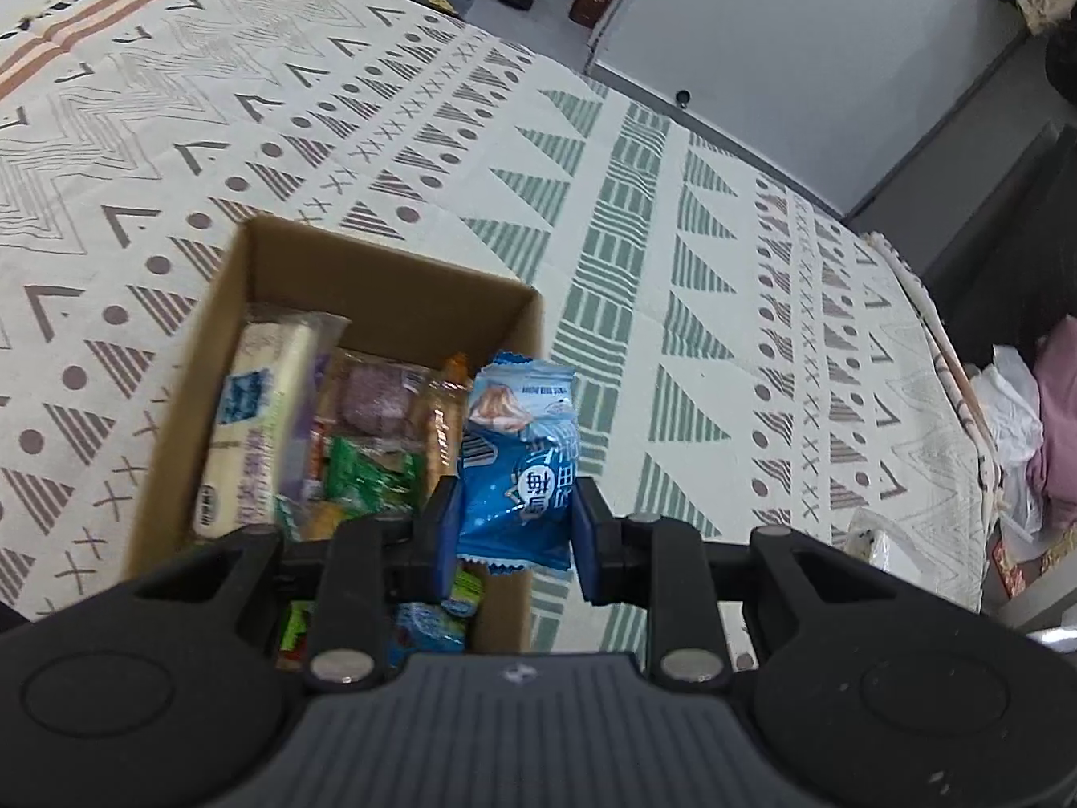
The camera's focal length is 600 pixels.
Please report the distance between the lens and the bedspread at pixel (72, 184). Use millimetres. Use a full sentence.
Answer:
The z-distance from the camera to the bedspread at pixel (72, 184) is 327 millimetres.
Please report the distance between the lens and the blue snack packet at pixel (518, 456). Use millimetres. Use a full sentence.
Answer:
The z-distance from the camera to the blue snack packet at pixel (518, 456) is 142 millimetres.
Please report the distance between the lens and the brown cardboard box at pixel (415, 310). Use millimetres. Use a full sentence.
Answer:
The z-distance from the camera to the brown cardboard box at pixel (415, 310) is 302 millimetres.
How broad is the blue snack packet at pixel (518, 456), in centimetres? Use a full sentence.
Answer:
The true width of the blue snack packet at pixel (518, 456) is 2.8 centimetres.
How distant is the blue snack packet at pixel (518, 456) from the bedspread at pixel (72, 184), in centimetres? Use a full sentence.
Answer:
In the real scene, the bedspread at pixel (72, 184) and the blue snack packet at pixel (518, 456) are separated by 39.5 centimetres, point to point.
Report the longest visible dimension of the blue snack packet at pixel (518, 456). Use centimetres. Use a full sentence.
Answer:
The span of the blue snack packet at pixel (518, 456) along its longest direction is 5.4 centimetres.
